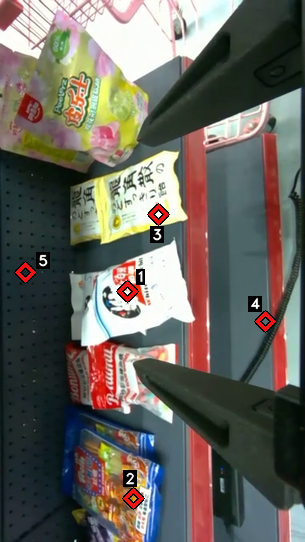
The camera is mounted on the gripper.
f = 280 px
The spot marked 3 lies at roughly 46.0 cm from the camera.
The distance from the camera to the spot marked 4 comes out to 71.6 cm.
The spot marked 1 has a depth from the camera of 45.5 cm.
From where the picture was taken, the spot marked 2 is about 46.0 cm away.
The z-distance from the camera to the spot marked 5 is 52.5 cm.
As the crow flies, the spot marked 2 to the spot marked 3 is 46.9 cm.
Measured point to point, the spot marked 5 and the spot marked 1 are 21.4 cm apart.
